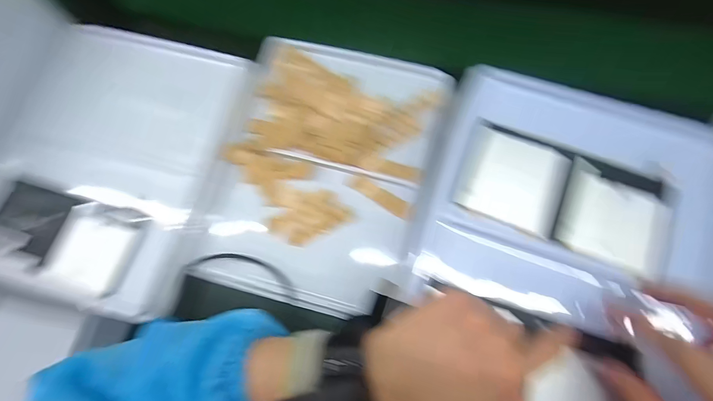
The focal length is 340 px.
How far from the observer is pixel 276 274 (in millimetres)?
386

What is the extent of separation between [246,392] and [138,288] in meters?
0.192

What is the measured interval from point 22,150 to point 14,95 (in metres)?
0.065

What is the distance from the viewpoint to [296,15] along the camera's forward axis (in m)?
0.716

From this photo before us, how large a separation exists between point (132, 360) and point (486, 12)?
805 mm

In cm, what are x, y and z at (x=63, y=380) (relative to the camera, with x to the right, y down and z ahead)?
(-21.8, 13.4, 25.4)

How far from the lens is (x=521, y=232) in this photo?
313 mm

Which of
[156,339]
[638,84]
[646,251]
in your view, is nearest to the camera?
[156,339]

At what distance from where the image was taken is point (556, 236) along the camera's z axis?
0.300 m

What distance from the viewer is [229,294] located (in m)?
0.421

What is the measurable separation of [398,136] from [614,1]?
470 mm

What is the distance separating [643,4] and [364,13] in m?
0.498

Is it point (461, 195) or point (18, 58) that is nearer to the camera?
point (461, 195)

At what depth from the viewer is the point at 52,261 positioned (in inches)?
14.48

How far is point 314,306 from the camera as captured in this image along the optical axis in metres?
0.372

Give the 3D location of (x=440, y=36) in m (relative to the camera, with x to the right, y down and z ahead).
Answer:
(0.183, -0.358, 0.743)

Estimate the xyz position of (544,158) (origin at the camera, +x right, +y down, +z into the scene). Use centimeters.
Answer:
(17.7, -4.0, 32.2)

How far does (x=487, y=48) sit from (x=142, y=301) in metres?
0.728

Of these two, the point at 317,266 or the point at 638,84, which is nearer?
the point at 317,266

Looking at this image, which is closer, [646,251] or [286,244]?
[646,251]

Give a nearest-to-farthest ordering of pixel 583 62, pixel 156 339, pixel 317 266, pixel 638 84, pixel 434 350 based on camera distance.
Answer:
pixel 434 350
pixel 156 339
pixel 317 266
pixel 638 84
pixel 583 62

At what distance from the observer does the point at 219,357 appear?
0.822 feet

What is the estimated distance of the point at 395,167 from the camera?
411mm
